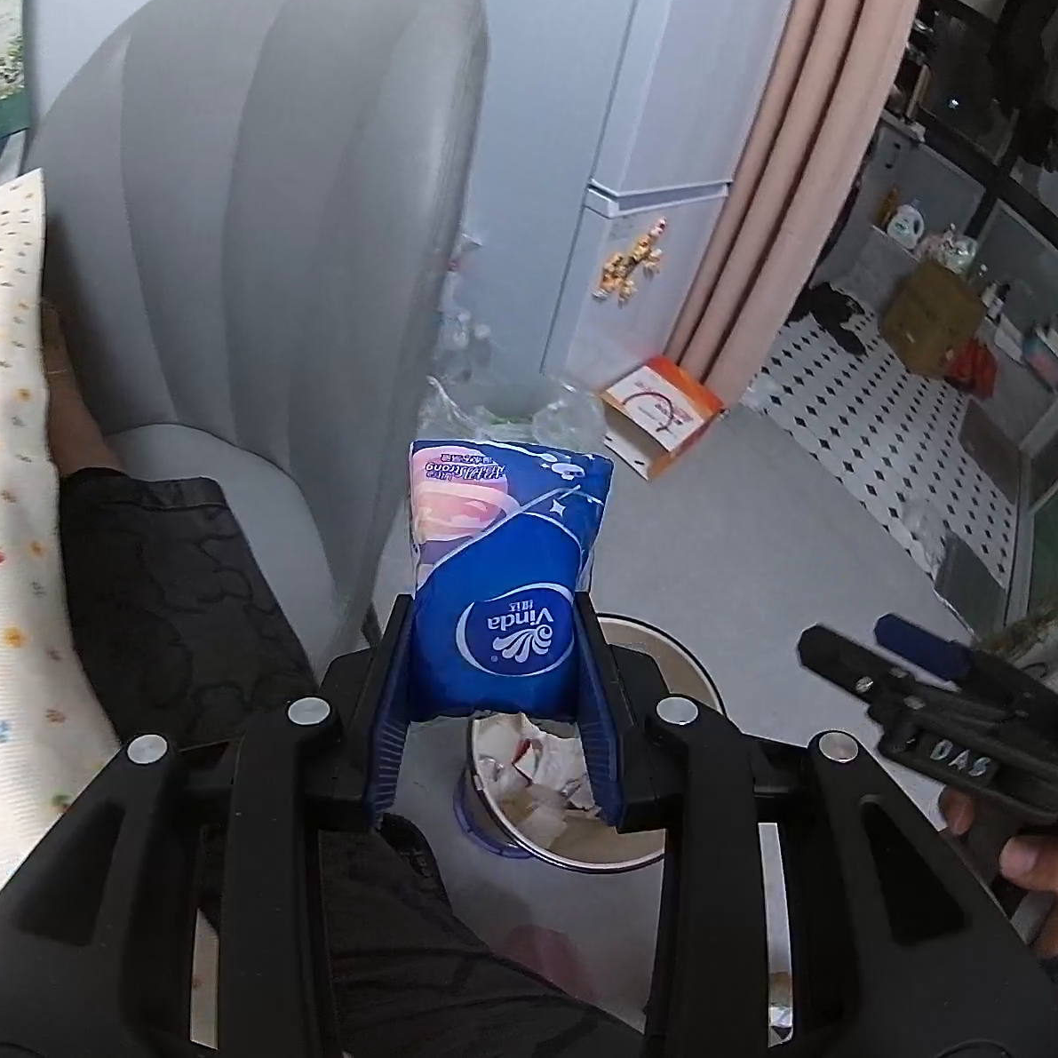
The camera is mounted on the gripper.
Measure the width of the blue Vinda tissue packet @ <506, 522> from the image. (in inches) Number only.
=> 1.4
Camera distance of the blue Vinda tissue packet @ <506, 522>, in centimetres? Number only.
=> 11.8
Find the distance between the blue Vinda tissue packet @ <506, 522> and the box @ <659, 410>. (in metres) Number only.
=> 1.115
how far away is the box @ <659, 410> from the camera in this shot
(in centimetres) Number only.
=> 115.9
